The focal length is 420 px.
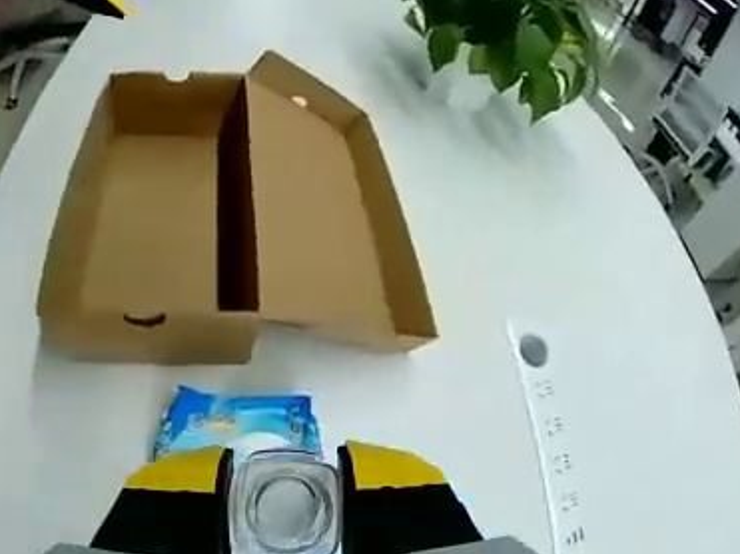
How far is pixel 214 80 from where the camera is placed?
394 mm

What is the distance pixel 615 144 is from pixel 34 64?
2515mm

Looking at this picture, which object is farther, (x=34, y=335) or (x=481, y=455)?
(x=481, y=455)

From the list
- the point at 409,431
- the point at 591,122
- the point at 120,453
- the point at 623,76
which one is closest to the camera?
the point at 120,453

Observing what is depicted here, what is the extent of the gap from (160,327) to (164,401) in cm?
8.0

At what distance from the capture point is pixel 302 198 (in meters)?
0.36

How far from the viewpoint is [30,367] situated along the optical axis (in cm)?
25.8

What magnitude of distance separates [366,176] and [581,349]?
33.1 cm

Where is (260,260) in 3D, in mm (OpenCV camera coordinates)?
(-76, -12, 285)

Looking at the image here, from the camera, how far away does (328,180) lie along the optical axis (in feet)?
1.37

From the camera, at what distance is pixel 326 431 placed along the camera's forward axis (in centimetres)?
32.3

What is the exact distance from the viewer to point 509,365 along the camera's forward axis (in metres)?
0.42

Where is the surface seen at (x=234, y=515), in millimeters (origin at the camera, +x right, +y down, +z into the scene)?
(-29, 57, 85)

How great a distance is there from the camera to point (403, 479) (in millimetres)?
91

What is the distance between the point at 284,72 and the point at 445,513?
450 mm

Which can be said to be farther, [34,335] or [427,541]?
[34,335]

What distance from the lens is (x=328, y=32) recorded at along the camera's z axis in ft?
2.34
